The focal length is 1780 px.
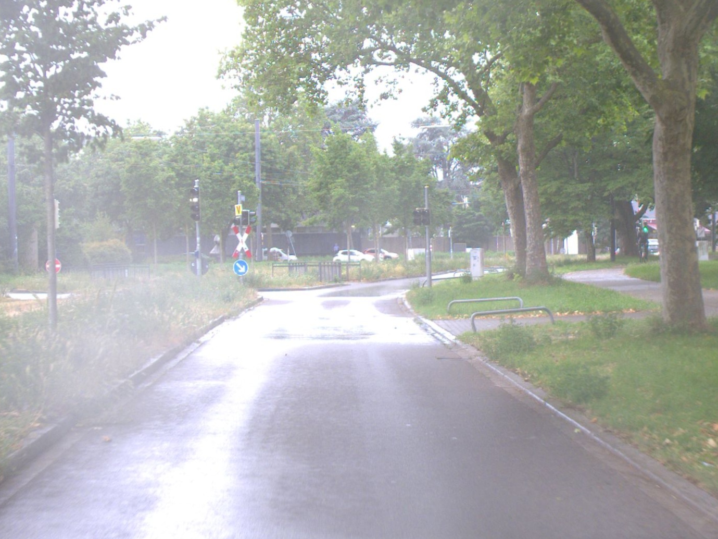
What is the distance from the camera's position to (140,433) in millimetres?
14290

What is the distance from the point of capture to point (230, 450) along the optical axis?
13388 millimetres

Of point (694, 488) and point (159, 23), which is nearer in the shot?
point (694, 488)

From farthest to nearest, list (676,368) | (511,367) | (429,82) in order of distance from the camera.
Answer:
(429,82), (511,367), (676,368)

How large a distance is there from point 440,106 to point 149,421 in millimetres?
41119

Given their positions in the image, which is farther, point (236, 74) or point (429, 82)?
point (429, 82)

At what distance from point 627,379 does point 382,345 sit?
9.14 meters

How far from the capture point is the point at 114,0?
67.5ft

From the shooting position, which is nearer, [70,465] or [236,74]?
[70,465]

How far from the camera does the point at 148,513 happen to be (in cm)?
1035

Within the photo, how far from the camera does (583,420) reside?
1583 centimetres

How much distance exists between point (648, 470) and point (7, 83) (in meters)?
10.6

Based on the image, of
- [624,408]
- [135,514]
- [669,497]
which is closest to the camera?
[135,514]

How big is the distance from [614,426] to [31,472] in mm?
5236

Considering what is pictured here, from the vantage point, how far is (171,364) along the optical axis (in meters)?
22.6

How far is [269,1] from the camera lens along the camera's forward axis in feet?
169

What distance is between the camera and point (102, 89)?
781 inches

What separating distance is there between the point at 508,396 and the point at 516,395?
264mm

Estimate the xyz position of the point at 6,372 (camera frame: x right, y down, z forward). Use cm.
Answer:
(-284, 83, 1435)

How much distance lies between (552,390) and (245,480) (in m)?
7.70

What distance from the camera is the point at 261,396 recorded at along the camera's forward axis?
58.4 ft

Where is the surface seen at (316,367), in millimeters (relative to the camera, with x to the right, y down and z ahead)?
(-537, 1245, 22754)

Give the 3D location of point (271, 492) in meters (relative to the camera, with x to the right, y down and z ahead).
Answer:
(-0.55, 1.37, 11.04)
